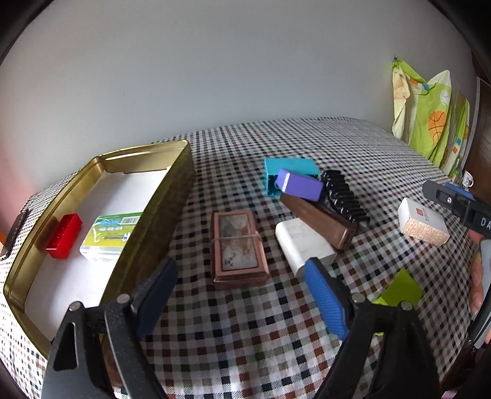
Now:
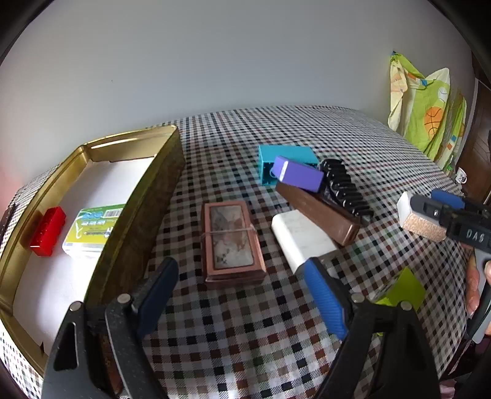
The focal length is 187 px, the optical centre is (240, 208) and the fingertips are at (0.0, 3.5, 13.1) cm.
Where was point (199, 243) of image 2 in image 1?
[208, 248]
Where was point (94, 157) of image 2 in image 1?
[109, 168]
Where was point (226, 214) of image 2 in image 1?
[233, 222]
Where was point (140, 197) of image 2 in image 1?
[155, 206]
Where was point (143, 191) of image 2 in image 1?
[158, 201]
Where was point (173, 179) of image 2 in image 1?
[185, 190]
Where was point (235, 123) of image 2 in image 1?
[243, 137]
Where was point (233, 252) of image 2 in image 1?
[239, 256]
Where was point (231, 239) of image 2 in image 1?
[238, 244]
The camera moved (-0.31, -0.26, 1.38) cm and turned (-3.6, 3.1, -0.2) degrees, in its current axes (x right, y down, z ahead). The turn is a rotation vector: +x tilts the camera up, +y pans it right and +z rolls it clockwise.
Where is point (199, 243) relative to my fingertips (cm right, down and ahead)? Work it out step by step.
In image 1: (208, 248)
Lens distortion: small
Without the rotation = (208, 248) rotated by (3.6, -3.1, 0.2) degrees = (198, 236)
Disparity in y = 236 − 243 = -7 px, too small to triangulate
Depth by eye ≈ 13.9 cm
Right of the camera = (x − centre x) × depth / focal length = (199 − 240) × 13.9 / 187 = -3.0 cm
Down from the camera = (y − centre y) × depth / focal length = (243 − 208) × 13.9 / 187 = 2.6 cm
From the fingertips = (right, down, depth) − fingertips = (-3.0, 2.6, 13.9) − (0.0, 3.5, 13.1) = (-3.0, -0.9, 0.8) cm
Would closing now pinch that exact spot? maybe
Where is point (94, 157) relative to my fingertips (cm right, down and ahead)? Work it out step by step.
In image 1: (109, 168)
Lens distortion: too large to triangulate
Depth by eye ≈ 21.0 cm
Right of the camera ≈ -21.8 cm
Down from the camera ≈ -7.7 cm
From the fingertips = (right, down, depth) − fingertips = (-21.8, -7.7, 21.0) − (0.0, 3.5, 13.1) = (-21.8, -11.2, 7.9) cm
Would closing now pinch that exact spot? no
